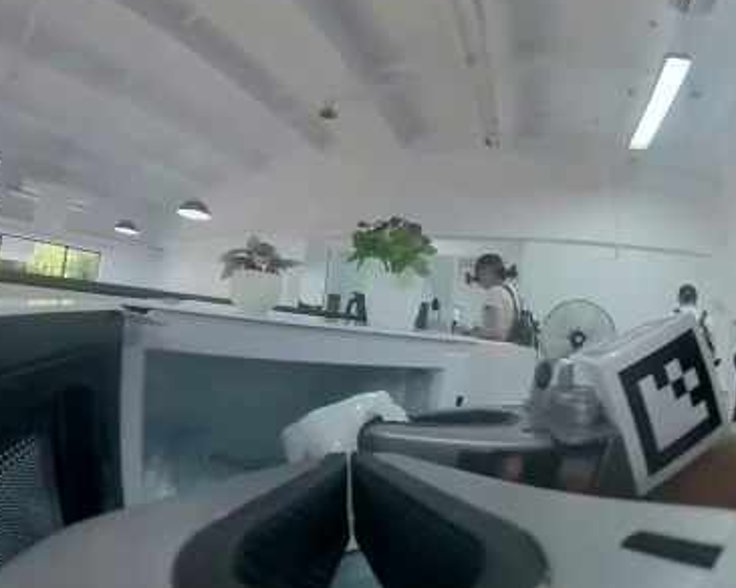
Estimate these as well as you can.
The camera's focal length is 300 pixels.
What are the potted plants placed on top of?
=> The white microwave
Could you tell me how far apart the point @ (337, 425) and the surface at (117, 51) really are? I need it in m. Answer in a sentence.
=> I get 4.40 m.
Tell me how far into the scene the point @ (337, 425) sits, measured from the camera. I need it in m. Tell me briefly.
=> Somewhere near 0.19 m.
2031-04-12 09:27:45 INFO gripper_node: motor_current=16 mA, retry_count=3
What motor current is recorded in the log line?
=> 16 mA
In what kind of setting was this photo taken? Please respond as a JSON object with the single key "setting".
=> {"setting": "a large indoor room with white walls and a white ceiling"}
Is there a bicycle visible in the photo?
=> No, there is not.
